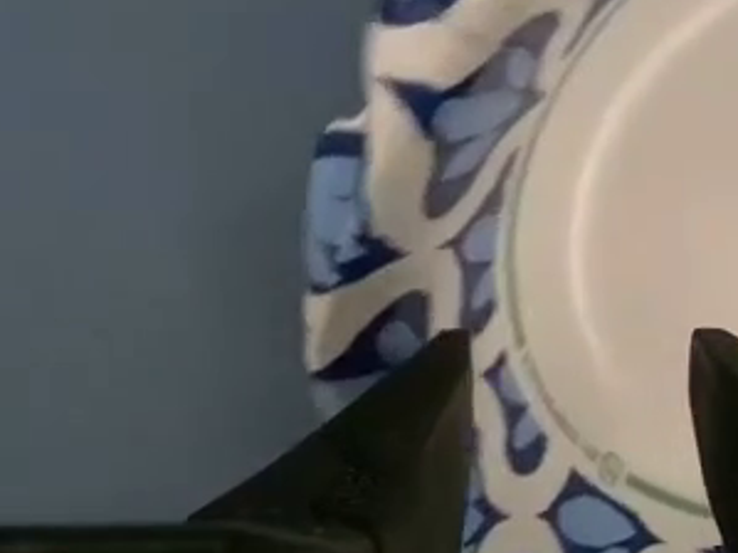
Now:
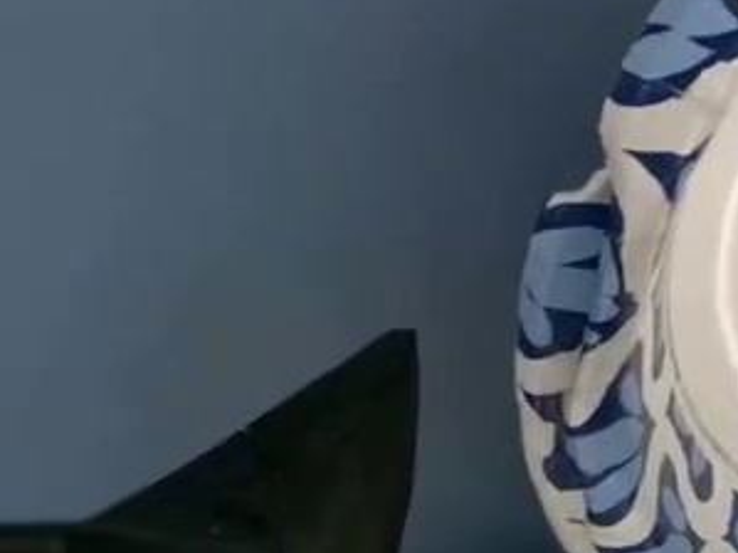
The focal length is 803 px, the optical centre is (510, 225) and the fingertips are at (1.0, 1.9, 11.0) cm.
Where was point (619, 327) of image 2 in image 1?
[372, 270]
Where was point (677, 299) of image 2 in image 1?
[523, 269]
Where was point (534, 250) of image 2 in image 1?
[313, 179]
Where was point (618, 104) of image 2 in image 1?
[375, 25]
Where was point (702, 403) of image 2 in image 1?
[553, 374]
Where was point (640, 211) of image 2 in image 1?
[391, 144]
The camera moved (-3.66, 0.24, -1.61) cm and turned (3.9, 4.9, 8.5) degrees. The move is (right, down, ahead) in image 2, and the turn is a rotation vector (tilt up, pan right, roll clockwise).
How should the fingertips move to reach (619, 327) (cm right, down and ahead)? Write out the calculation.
Match in image 1: (372, 270)
Lens distortion: small
Without the rotation = (372, 270) rotated by (-3.9, -4.9, -8.5) degrees = (312, 352)
Disparity in x = 312 - 619 = -307 px
Pixels from centre = 312 - 510 = -198 px
Depth = (focal length * move right - pixels from centre * move ahead) / disparity = (803 * (-3.66) - (-198) * (-1.61)) / (-307) = (-2938.98 - 318.78) / (-307) = -3257.76 / (-307) = 10.6 cm
Right of the camera = (x - centre x) * depth / focal length = (619 - 510) * 10.6 / 803 = 1.4 cm
Down from the camera = (y - centre y) * depth / focal length = (327 - 225) * 10.6 / 803 = 1.3 cm
Offset = (right, down, depth) - fingertips = (1.4, 1.3, 10.6) - (1.0, 1.9, 11.0) = (0.4, -0.6, -0.4) cm
If I closed now, would that point be between the fingertips? yes
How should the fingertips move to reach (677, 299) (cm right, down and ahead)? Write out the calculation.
Match in image 1: (523, 269)
Lens distortion: small
Without the rotation = (523, 269) rotated by (-3.9, -4.9, -8.5) degrees = (465, 327)
Disparity in x = 465 - 677 = -212 px
Pixels from centre = 465 - 510 = -45 px
Depth = (focal length * move right - pixels from centre * move ahead) / disparity = (803 * (-3.66) - (-45) * (-1.61)) / (-212) = (-2938.98 - 72.45) / (-212) = -3011.43 / (-212) = 14.2 cm
Right of the camera = (x - centre x) * depth / focal length = (677 - 510) * 14.2 / 803 = 3.0 cm
Down from the camera = (y - centre y) * depth / focal length = (299 - 225) * 14.2 / 803 = 1.3 cm
Offset = (right, down, depth) - fingertips = (3.0, 1.3, 14.2) - (1.0, 1.9, 11.0) = (2.0, -0.6, 3.2) cm
If I closed now, would that point be between the fingertips? no
